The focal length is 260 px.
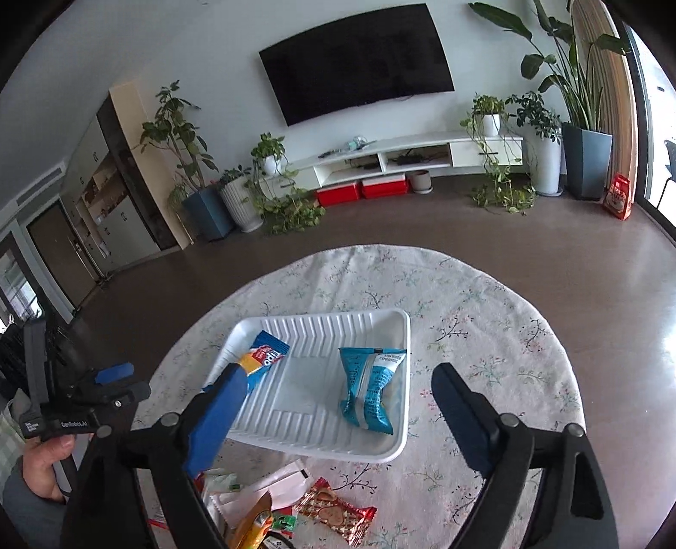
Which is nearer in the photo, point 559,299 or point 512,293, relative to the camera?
point 512,293

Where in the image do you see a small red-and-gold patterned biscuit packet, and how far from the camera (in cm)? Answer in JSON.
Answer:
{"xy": [336, 512], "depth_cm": 16.6}

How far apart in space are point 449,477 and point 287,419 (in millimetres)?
199

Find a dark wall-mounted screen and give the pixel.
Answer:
(359, 62)

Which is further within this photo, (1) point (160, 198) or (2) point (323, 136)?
(1) point (160, 198)

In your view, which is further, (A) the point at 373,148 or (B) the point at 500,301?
(A) the point at 373,148

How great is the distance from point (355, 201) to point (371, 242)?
2.309 ft

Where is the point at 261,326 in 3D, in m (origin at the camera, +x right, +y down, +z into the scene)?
(-0.124, 0.083, 0.405)

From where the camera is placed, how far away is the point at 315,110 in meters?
1.80

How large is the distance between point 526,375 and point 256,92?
8.097ft

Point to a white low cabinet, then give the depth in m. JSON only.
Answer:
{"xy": [402, 161], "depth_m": 1.817}

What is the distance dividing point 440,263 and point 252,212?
6.858ft

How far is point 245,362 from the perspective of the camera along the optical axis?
0.33 meters

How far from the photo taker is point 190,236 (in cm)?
278.2

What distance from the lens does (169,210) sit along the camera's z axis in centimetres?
252.2

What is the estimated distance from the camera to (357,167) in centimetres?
203.0

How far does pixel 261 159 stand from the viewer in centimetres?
194.0

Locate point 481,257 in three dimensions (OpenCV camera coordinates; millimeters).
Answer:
(694, -93, 1139)

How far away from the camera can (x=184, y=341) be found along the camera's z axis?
476 mm

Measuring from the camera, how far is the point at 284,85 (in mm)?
1693
